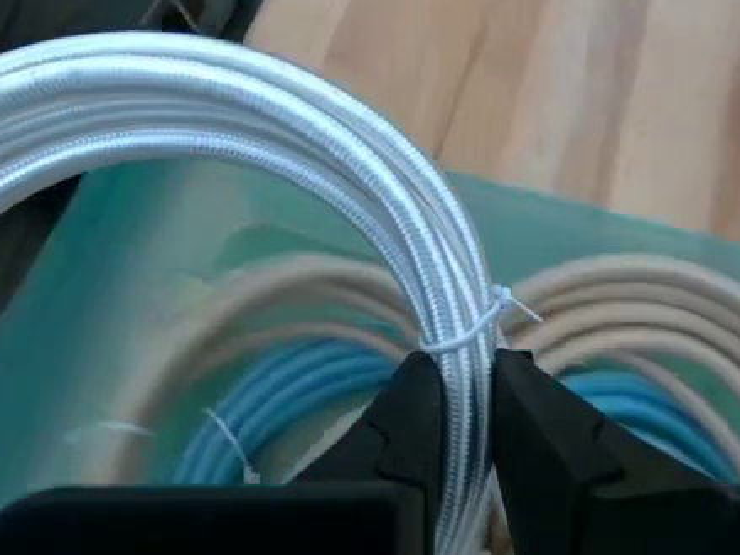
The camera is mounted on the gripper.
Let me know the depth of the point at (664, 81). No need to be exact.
Approximately 231 millimetres.
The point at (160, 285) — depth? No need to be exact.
Approximately 232 millimetres.
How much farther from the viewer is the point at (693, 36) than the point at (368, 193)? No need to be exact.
Approximately 134 millimetres.
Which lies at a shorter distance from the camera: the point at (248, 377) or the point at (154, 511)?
The point at (154, 511).
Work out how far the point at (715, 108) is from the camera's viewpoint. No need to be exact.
Approximately 222 millimetres.
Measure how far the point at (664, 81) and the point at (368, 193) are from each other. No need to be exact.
Approximately 196 millimetres.
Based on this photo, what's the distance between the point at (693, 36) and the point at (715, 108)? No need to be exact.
Approximately 41 millimetres.
